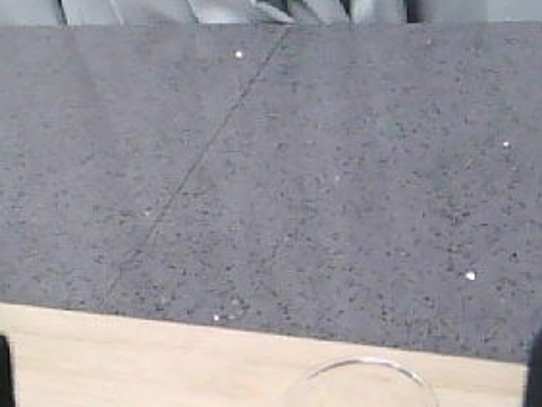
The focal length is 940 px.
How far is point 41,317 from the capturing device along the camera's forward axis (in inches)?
17.65

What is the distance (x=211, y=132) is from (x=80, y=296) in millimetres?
151

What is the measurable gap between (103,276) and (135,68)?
0.231 meters

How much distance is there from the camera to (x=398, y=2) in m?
0.658

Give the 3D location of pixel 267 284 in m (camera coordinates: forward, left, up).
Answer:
(0.464, 0.002, -0.039)

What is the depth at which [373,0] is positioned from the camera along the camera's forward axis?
0.654 m

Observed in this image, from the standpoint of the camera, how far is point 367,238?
1.565ft

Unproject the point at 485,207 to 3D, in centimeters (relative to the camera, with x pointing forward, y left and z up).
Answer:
(47.9, -10.8, -0.2)

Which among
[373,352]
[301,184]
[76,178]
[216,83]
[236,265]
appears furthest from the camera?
[216,83]

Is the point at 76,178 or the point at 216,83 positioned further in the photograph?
the point at 216,83

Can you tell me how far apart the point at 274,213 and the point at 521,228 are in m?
0.130

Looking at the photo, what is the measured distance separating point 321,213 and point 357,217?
0.021 m

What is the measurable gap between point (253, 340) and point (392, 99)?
0.226 m

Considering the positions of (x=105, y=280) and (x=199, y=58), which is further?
(x=199, y=58)

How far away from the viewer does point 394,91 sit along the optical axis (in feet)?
1.928

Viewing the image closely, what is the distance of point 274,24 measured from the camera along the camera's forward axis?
695 mm

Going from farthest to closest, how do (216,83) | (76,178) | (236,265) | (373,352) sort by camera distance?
(216,83) > (76,178) > (236,265) > (373,352)

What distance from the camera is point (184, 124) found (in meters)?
0.604

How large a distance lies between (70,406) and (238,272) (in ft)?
0.366

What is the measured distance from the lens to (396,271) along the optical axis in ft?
1.486

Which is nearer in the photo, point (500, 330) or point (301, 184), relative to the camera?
point (500, 330)

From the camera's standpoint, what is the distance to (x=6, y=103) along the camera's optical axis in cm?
67.3

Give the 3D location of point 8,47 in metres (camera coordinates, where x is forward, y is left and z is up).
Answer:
(0.755, 0.211, 0.126)
